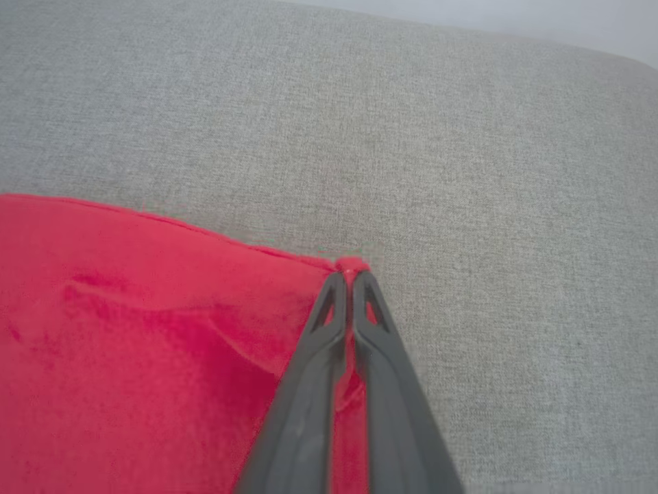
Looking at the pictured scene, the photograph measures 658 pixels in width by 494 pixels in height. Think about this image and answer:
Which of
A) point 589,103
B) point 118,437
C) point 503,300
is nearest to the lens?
point 118,437

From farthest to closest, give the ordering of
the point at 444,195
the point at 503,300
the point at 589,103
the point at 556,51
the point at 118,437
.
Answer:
the point at 556,51
the point at 589,103
the point at 444,195
the point at 503,300
the point at 118,437

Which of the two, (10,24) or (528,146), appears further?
(10,24)

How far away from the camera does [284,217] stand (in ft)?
0.567

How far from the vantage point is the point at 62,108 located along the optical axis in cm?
20.1

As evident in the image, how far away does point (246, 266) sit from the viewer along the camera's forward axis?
0.145 metres

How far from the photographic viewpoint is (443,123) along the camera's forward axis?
204mm

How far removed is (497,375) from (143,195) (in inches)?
7.55

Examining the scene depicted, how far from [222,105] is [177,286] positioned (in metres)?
0.114

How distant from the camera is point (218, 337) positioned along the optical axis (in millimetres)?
141

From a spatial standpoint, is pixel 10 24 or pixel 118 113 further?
pixel 10 24

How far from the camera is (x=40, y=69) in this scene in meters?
0.215

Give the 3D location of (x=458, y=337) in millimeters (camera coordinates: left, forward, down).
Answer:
(-61, 150, 42)

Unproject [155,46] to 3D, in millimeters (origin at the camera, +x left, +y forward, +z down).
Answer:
(109, 227, -125)

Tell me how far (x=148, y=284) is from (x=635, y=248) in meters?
0.255

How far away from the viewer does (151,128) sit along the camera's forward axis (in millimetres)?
195

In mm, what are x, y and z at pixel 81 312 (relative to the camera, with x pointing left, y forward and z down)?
(103, 146, 28)

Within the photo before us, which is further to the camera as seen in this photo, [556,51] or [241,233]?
[556,51]

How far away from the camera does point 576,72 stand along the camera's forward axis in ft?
0.780

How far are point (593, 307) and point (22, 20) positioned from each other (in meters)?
0.396

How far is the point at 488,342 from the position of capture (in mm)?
149

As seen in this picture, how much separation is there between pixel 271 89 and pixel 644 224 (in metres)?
0.239

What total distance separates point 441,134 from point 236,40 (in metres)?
0.147
